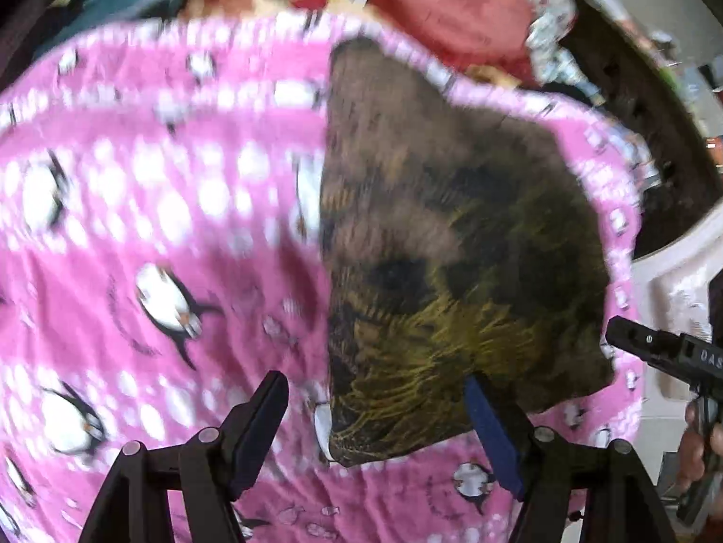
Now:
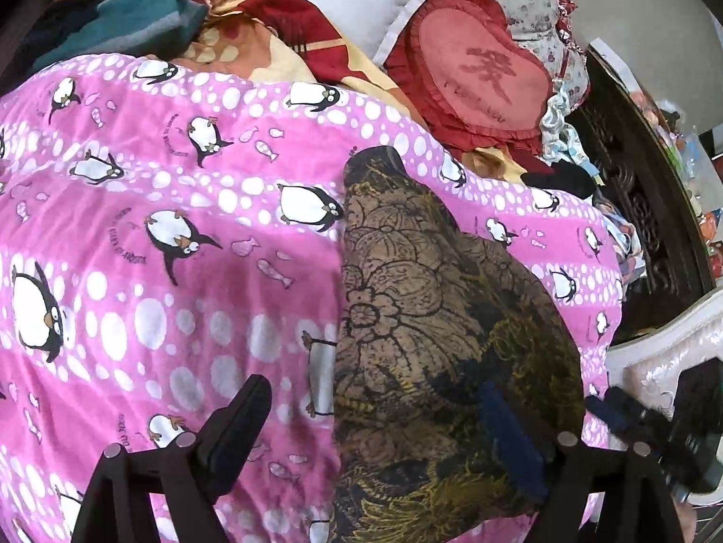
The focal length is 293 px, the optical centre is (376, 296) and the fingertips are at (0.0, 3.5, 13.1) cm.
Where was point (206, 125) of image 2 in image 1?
[202, 57]
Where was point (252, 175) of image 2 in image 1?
[247, 82]
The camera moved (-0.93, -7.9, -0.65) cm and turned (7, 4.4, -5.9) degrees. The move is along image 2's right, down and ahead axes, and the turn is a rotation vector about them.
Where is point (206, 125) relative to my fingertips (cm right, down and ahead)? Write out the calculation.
In image 1: (202, 57)
Lens distortion: too large to triangulate
Depth ≈ 20.3 cm
Right of the camera ≈ -15.7 cm
Down from the camera ≈ -15.8 cm
Offset = (right, down, depth) - fingertips = (-15.7, -15.8, 20.3) - (0.0, 3.5, 13.1) = (-15.7, -19.3, 7.2) cm
Between the fingers? no
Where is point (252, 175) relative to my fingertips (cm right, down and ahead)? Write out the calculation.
In image 1: (247, 82)
Lens distortion: too large to triangulate
Depth ≈ 21.1 cm
Right of the camera ≈ -10.2 cm
Down from the camera ≈ -9.9 cm
Offset = (right, down, depth) - fingertips = (-10.2, -9.9, 21.1) - (0.0, 3.5, 13.1) = (-10.2, -13.4, 8.0) cm
Between the fingers? no
